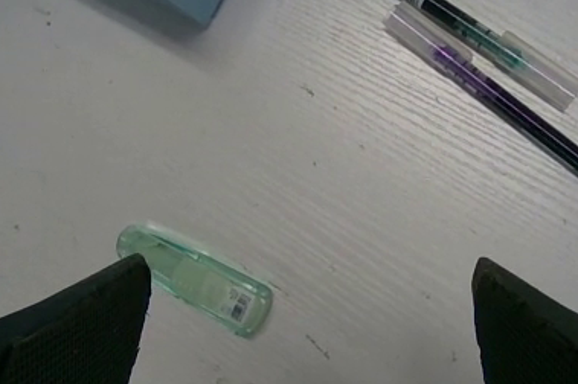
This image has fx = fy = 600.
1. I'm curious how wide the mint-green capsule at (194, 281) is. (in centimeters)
2.8 cm
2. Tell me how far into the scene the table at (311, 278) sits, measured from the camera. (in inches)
11.5 in
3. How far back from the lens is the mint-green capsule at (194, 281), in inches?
11.5 in
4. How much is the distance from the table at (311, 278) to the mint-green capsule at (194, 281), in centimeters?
5.8 cm
